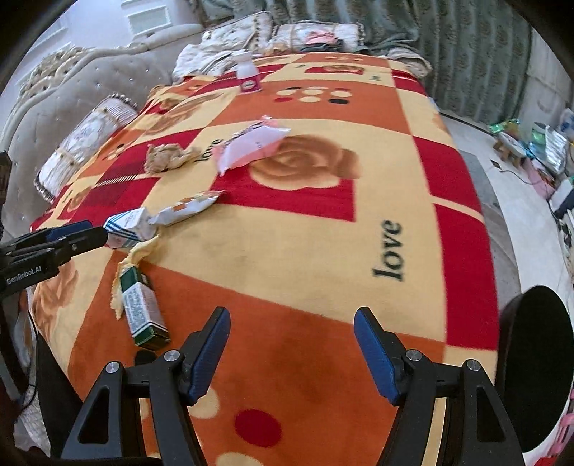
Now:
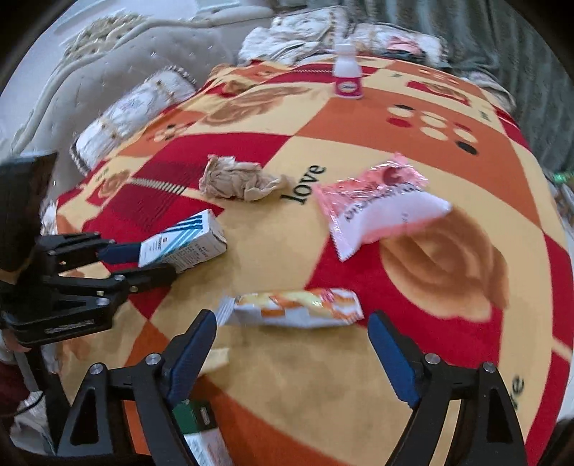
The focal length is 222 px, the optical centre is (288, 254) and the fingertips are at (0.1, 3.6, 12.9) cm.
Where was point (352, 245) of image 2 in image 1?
[225, 166]
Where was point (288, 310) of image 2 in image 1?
[187, 203]
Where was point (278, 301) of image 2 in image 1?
[182, 199]
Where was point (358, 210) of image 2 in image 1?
[226, 146]
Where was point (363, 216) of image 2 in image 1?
[230, 149]
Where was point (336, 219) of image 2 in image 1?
[219, 158]
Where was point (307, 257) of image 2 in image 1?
[205, 184]
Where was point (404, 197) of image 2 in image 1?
[255, 132]
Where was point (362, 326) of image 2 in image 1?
[234, 204]
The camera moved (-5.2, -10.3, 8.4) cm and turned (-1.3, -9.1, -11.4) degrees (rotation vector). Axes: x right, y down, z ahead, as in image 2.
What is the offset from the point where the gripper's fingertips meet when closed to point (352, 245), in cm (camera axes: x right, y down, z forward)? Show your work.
In image 1: (225, 166)
Lens distortion: too large to triangulate
Depth ≈ 13.6 cm
Right of the camera = (x − centre x) × depth / focal length = (352 − 288) × 13.6 / 222 = 3.9 cm
Down from the camera = (y − centre y) × depth / focal length = (245 − 254) × 13.6 / 222 = -0.6 cm
Offset = (right, down, depth) − fingertips = (3.9, -0.6, 13.6) − (0.1, 3.6, 12.9) = (3.8, -4.2, 0.7) cm
Between the fingers? no
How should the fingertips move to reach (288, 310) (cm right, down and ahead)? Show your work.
In image 1: (187, 203)
Lens distortion: too large to triangulate
Depth ≈ 12.1 cm
Right of the camera = (x − centre x) × depth / focal length = (288 − 288) × 12.1 / 222 = 0.0 cm
Down from the camera = (y − centre y) × depth / focal length = (310 − 254) × 12.1 / 222 = 3.1 cm
Offset = (right, down, depth) − fingertips = (0.0, 3.1, 12.1) − (0.1, 3.6, 12.9) = (-0.1, -0.5, -0.8) cm
Between the fingers? yes
